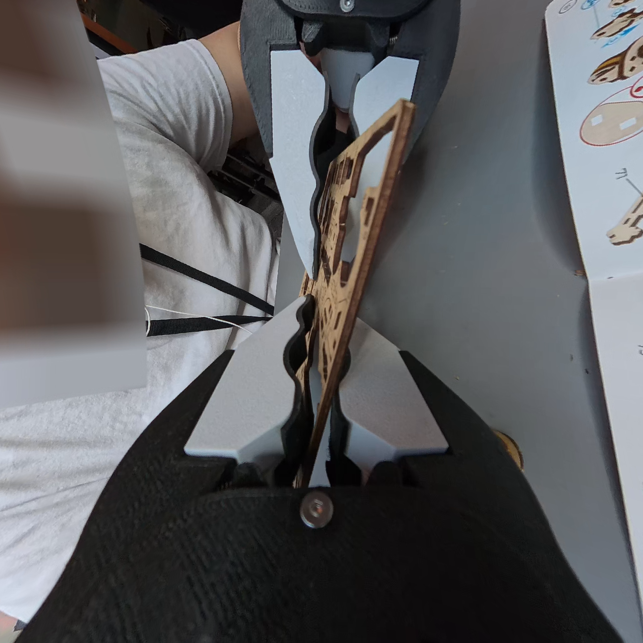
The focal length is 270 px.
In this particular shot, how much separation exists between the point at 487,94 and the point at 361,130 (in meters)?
0.098

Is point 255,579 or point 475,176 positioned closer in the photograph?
point 255,579

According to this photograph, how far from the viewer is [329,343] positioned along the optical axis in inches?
3.30

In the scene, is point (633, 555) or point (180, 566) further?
point (633, 555)

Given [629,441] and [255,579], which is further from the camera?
[629,441]

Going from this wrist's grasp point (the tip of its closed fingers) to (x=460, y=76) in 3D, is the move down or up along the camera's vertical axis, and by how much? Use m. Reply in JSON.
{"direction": "up", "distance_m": 0.147}

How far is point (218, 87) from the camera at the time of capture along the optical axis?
1.070ft

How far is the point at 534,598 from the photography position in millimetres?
40

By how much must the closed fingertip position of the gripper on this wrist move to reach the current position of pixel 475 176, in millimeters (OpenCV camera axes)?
(90, -70, 2)

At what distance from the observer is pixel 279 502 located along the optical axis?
0.168 feet

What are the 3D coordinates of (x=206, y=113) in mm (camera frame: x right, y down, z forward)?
(-142, -257, 332)

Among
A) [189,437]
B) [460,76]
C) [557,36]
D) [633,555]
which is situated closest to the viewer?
[189,437]

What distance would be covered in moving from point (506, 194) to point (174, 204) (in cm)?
31.0

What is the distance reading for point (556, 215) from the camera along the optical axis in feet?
0.399

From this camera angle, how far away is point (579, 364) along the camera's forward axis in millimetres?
107

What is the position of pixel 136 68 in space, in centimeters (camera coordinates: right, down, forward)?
(-20.0, -27.3, 29.2)

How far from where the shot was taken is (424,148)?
0.188 m

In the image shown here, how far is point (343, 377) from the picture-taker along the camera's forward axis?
3.33 inches

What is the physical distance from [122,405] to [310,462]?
0.241m

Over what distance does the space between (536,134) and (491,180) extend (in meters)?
0.025

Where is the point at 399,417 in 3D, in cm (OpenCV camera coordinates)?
(2.1, 2.6, 7.2)

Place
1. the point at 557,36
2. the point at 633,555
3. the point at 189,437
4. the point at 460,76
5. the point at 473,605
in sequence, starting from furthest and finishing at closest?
the point at 460,76 → the point at 557,36 → the point at 633,555 → the point at 189,437 → the point at 473,605

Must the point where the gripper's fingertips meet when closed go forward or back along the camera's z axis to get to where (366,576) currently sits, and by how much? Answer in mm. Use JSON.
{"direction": "back", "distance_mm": 111}

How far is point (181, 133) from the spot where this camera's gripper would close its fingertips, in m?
0.324

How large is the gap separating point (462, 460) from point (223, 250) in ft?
1.074

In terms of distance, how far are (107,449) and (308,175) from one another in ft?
0.901

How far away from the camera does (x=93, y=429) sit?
0.760 ft
